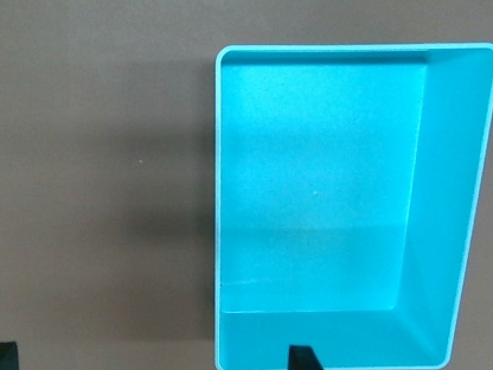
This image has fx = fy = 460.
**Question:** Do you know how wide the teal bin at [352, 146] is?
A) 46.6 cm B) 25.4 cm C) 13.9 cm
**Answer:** B)

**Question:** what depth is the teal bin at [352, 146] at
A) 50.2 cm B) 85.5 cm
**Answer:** A)

